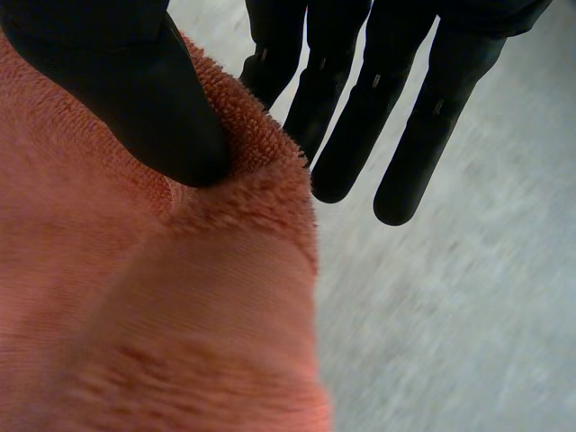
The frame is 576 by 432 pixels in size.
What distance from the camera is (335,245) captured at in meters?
0.602

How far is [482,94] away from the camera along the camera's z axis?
0.656 metres

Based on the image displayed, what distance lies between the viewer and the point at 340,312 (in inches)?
23.08
